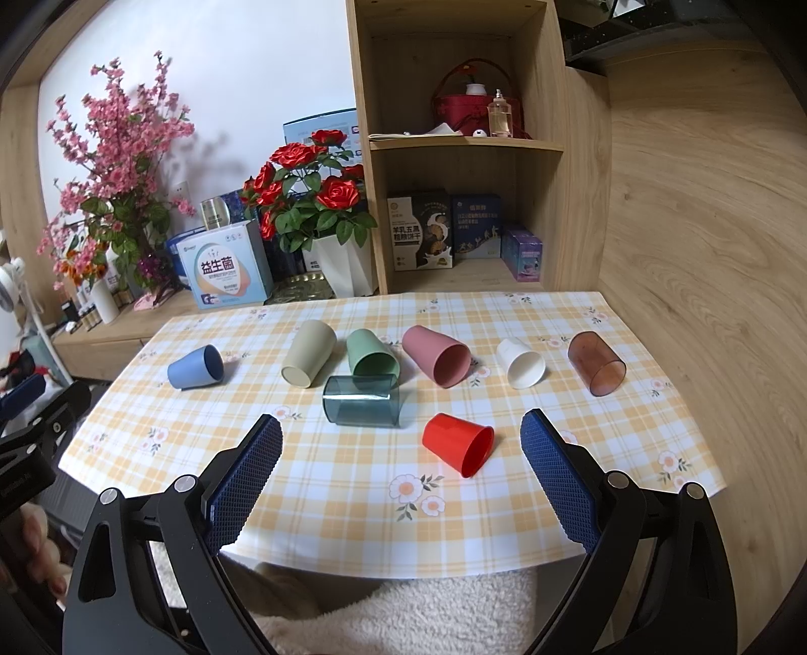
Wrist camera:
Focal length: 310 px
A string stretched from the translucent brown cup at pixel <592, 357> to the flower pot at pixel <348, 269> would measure 54.8 cm.
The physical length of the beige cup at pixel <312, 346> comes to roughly 11.7 cm.
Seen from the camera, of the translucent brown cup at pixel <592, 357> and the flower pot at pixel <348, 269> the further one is the flower pot.
